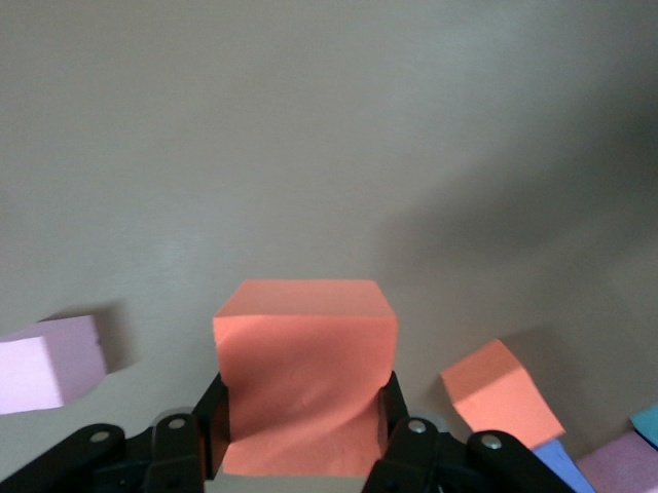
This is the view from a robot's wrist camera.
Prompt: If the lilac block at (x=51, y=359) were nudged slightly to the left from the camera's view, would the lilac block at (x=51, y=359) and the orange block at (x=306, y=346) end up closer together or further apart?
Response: further apart

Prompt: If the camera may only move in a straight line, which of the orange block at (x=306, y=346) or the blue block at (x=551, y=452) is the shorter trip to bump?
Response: the orange block

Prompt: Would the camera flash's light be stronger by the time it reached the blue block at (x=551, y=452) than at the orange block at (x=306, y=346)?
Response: no

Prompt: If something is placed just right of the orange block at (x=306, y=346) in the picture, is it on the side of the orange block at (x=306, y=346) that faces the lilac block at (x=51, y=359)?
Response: no

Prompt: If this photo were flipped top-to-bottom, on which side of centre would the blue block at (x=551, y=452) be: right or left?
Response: right

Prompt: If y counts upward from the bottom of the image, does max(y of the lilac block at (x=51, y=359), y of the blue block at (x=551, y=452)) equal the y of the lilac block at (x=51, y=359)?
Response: yes

